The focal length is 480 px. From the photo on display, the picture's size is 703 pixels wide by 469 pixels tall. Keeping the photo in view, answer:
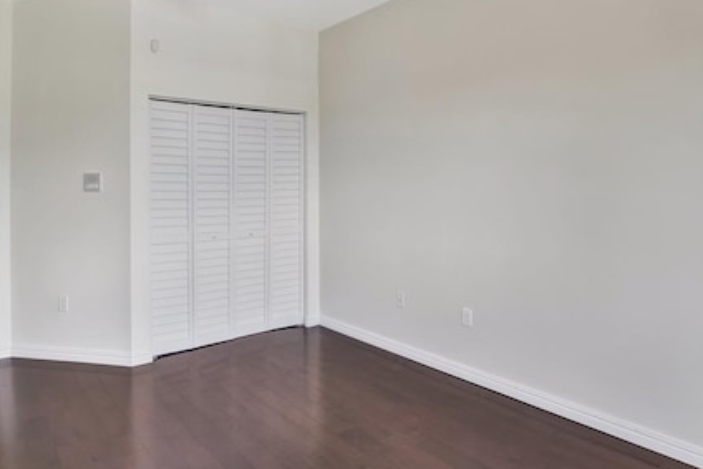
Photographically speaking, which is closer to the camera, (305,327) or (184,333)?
(184,333)

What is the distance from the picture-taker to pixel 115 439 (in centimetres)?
243

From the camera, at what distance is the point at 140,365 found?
11.1 ft

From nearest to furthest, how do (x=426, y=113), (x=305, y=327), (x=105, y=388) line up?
(x=105, y=388), (x=426, y=113), (x=305, y=327)

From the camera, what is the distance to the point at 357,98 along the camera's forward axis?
13.3ft

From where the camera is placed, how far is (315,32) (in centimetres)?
432

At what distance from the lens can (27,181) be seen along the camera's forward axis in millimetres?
3249

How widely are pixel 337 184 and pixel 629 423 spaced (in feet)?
8.51

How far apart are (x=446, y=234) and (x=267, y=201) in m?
1.61

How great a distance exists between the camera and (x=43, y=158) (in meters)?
3.23

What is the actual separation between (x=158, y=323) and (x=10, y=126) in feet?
6.10

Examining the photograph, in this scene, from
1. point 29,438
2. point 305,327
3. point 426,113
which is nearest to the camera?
point 29,438

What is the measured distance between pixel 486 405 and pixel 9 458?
2622mm

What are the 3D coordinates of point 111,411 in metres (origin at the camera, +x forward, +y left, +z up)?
(2.71, 1.41, -1.04)

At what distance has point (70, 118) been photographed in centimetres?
322

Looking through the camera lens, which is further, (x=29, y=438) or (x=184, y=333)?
(x=184, y=333)

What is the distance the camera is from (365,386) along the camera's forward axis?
328 cm

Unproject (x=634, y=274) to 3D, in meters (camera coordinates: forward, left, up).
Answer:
(2.71, -1.42, -0.19)

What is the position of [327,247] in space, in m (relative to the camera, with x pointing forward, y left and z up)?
(4.49, 0.25, -0.11)

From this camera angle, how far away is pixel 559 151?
2907 mm

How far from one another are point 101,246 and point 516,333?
2.89 meters

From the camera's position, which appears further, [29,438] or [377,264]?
[377,264]

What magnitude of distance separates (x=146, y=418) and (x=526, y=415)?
7.15 ft
